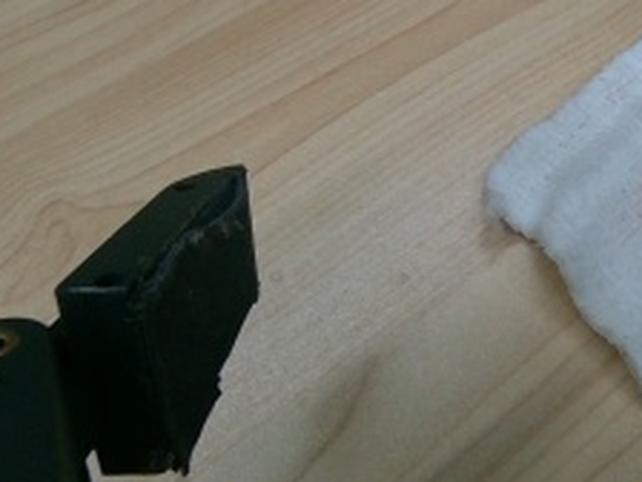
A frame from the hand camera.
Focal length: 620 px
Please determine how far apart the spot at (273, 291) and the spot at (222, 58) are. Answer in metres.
Approx. 0.070 m.
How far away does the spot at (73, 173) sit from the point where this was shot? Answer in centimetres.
Approx. 16.3 cm.
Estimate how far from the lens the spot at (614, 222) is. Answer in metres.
Approx. 0.129 m.
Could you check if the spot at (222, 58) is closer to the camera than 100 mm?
Nope.
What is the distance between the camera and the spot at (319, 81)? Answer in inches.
Approx. 6.4 in.
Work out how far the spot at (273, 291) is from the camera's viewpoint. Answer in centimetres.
Approx. 13.9 cm.
